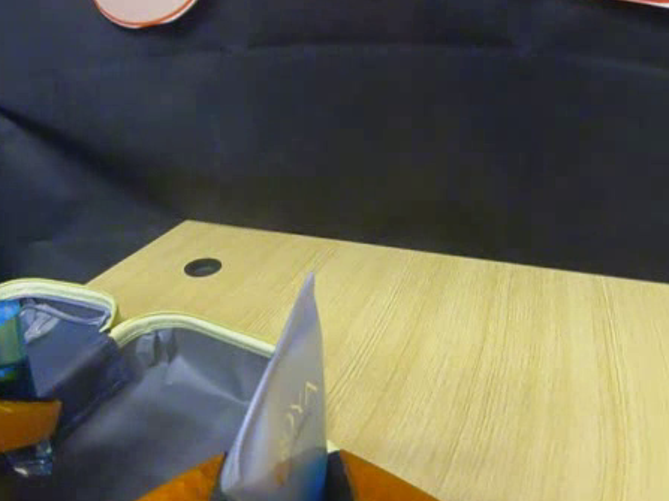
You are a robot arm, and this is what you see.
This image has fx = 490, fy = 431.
Distance of the spot at pixel <648, 349> from the lens? Give it in m. Number only.

0.434

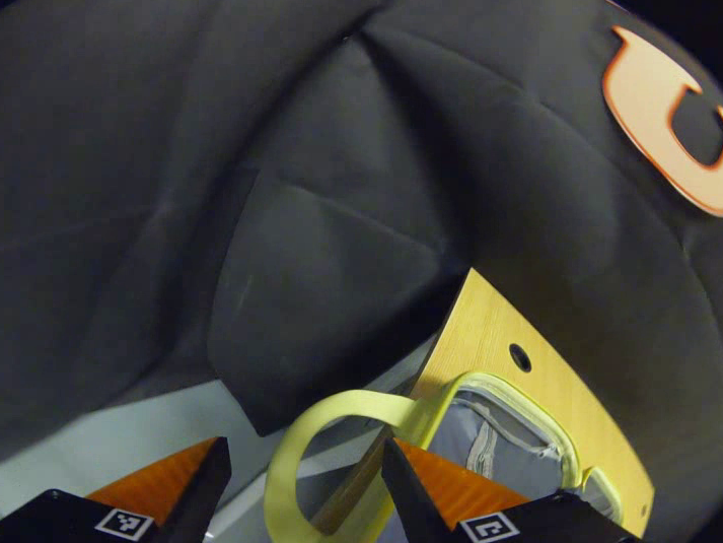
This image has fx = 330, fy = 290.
Distance of the spot at pixel <534, 295> from the lens? Give it in m. Number only.

0.542

